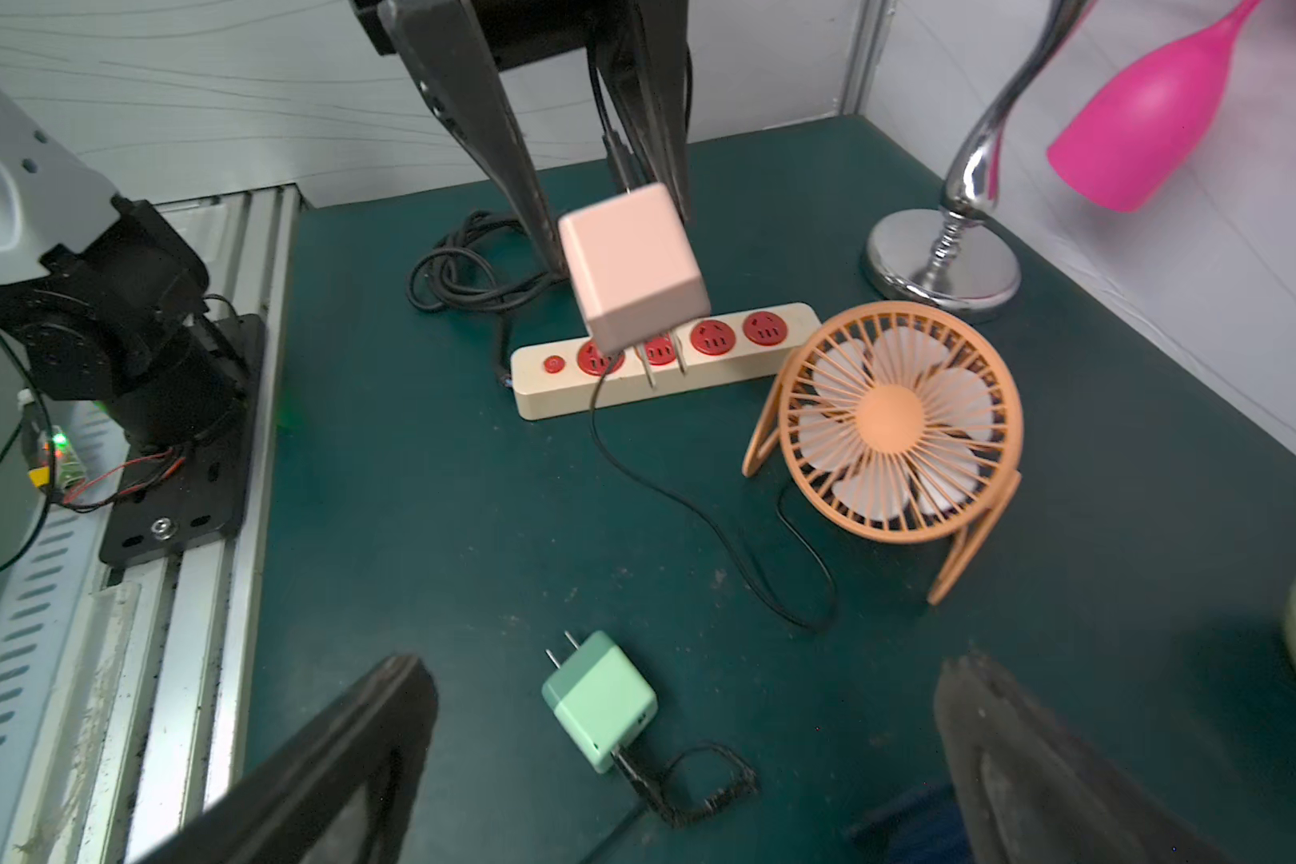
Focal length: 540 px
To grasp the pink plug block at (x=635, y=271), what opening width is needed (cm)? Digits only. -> 3.5
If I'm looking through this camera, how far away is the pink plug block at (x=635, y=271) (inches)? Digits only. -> 6.1
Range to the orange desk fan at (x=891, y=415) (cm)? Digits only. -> 32.6
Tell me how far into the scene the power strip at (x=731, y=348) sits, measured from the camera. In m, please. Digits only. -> 0.435
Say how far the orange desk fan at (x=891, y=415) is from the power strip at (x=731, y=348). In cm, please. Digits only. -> 14.5
